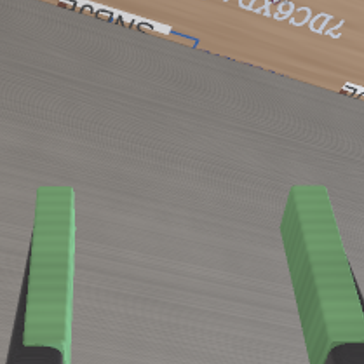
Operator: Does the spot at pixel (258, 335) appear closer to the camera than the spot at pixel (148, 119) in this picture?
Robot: yes
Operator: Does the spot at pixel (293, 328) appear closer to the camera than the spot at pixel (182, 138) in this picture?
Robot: yes
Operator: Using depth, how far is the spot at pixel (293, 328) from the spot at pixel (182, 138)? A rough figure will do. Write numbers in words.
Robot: twenty centimetres
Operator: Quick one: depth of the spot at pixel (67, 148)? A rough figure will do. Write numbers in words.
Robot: sixty centimetres
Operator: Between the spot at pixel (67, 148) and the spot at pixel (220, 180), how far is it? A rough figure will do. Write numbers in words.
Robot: fifteen centimetres
